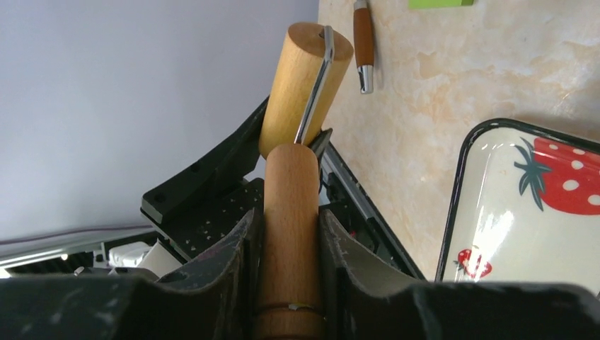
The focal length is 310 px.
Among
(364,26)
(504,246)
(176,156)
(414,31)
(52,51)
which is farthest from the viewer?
(176,156)

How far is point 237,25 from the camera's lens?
0.60 m

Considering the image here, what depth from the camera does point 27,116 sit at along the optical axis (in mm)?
582

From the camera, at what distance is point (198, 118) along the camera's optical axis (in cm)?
69.7

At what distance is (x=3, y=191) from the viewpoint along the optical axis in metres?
0.66

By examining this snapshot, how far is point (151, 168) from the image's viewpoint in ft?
2.42

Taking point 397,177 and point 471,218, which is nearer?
point 471,218

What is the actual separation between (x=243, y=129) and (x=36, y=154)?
65.1 cm

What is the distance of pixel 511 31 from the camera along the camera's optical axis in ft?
0.77

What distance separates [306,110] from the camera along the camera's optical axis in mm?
178

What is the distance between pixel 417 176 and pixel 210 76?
1.559 feet

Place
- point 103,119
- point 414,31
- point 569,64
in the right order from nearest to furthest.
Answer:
point 569,64 → point 414,31 → point 103,119

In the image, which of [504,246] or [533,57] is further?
[504,246]

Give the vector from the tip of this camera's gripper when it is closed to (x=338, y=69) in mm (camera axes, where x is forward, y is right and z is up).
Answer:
(20, 25, 77)

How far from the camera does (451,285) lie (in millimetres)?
34

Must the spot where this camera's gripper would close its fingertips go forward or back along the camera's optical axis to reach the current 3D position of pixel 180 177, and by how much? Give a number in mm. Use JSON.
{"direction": "forward", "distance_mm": 66}

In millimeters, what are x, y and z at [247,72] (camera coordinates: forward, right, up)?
(668, -116, 217)

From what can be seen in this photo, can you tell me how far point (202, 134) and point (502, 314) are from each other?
0.75 metres

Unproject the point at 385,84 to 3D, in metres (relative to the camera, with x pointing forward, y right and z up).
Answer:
(0.410, 0.115, 0.117)

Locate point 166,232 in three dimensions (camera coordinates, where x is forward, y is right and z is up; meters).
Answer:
(0.200, -0.088, -0.040)

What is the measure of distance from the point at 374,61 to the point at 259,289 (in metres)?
0.40

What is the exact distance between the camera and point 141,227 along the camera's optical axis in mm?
837

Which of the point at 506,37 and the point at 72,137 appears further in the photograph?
the point at 72,137

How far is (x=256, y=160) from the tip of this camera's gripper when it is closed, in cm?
12.1

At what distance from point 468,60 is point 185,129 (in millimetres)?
598

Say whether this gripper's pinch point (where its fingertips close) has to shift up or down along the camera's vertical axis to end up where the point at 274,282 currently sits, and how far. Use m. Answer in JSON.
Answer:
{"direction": "down", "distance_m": 0.017}

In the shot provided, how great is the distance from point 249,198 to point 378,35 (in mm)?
294
